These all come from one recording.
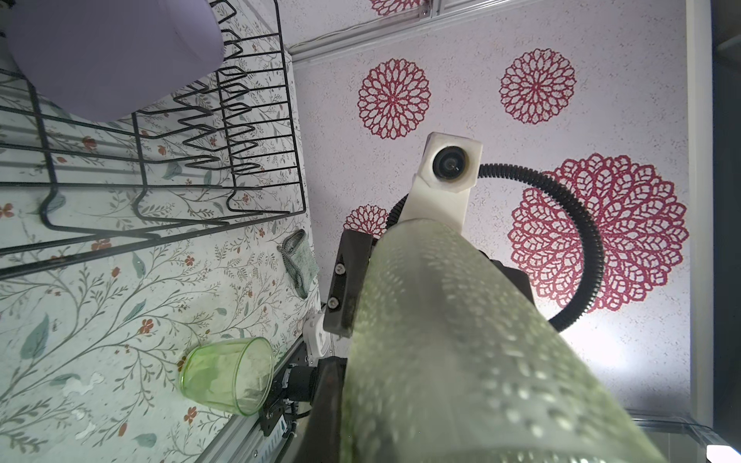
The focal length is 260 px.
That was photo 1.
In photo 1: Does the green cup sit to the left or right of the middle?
Left
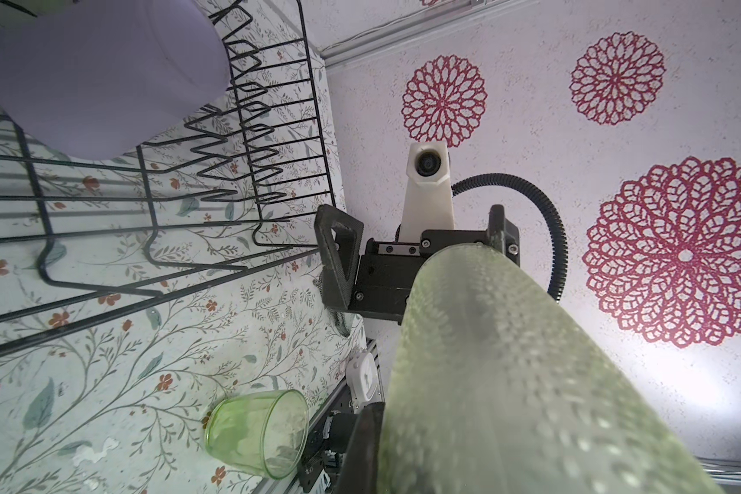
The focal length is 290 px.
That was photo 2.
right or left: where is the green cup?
Left
